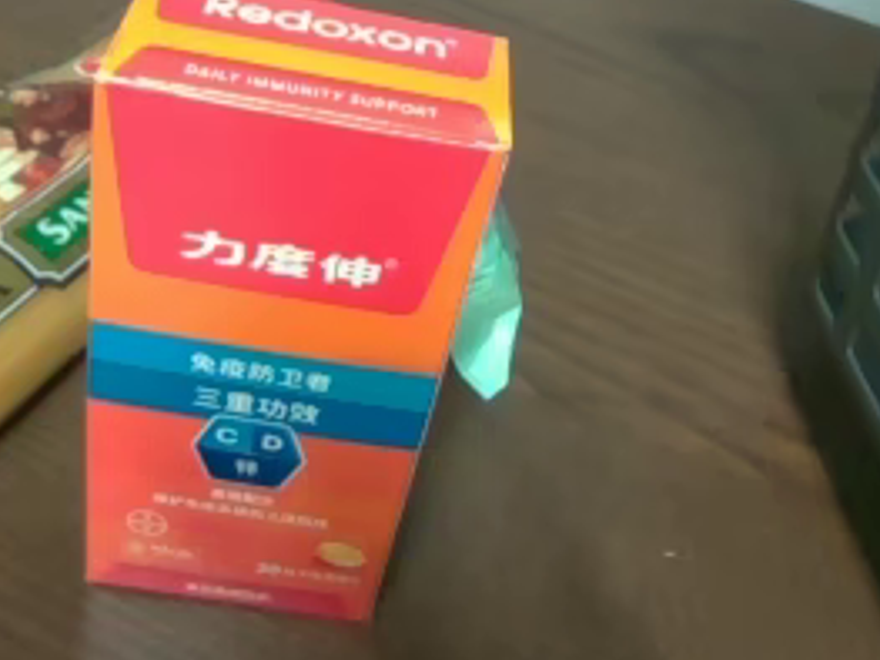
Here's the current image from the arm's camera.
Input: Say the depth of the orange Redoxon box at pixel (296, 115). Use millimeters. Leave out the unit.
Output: 175
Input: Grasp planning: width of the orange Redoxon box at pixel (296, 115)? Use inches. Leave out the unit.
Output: 2.6
